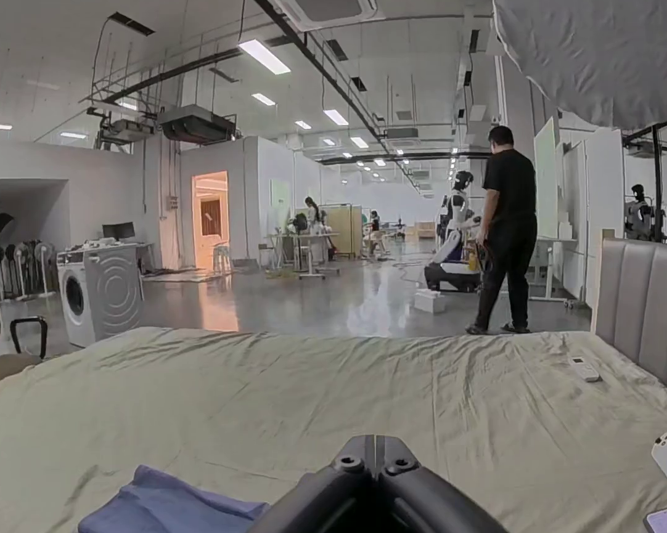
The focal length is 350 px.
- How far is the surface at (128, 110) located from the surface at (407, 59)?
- 6.09 meters
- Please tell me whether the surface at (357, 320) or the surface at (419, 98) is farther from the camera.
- The surface at (419, 98)
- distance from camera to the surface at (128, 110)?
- 6.09 meters
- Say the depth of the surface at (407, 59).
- 6.96 meters
